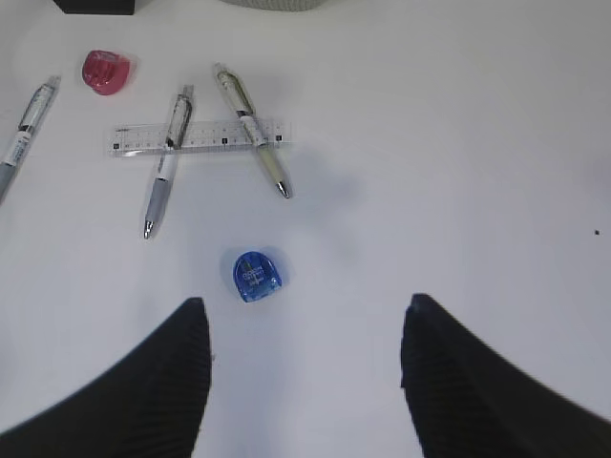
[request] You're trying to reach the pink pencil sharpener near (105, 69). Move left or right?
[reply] Left
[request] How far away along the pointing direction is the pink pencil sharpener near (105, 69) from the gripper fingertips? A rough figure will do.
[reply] 361mm
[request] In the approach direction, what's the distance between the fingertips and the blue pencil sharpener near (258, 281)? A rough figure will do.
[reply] 239mm
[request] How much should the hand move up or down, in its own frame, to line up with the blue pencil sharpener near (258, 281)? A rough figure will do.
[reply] Down 146mm
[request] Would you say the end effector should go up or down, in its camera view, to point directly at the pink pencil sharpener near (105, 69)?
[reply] Up
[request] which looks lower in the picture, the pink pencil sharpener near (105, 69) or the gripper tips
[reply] The gripper tips
